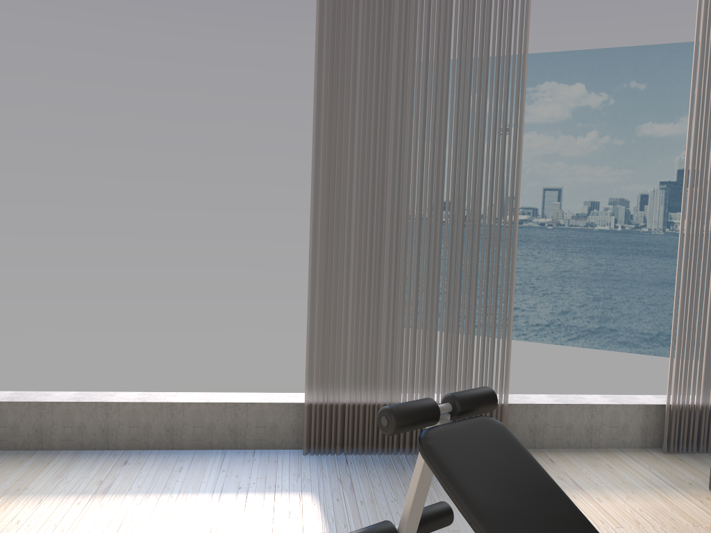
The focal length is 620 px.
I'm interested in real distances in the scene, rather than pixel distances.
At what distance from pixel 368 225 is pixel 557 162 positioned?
98.1 feet

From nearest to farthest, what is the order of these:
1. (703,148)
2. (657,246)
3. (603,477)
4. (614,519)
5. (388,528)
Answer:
(388,528)
(614,519)
(603,477)
(703,148)
(657,246)

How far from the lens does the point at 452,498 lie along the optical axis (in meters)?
1.58

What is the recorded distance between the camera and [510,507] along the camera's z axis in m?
1.58

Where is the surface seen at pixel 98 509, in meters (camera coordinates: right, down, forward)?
(-1.09, 1.03, 2.61)

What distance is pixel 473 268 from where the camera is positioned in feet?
10.8

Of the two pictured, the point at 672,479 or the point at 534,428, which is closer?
the point at 672,479

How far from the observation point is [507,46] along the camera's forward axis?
126 inches

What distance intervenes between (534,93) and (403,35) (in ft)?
99.6

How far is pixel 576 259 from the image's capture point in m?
30.8

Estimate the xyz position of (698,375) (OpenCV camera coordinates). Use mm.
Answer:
(1936, 613, 3473)

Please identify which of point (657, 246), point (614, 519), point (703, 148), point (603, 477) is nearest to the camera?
point (614, 519)

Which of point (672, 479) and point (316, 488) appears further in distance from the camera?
point (672, 479)

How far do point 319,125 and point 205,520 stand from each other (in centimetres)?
193

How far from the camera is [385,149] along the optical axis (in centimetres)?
322

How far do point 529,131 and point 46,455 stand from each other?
31090mm

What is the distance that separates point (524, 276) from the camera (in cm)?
3191

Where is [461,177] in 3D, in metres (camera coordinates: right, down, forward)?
(0.56, -0.47, 3.24)

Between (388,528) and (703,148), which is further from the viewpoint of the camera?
(703,148)

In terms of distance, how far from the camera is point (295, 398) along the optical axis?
3.41m

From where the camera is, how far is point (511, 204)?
327cm

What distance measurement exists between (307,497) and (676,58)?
31666 mm

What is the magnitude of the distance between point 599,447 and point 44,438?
3.04 metres
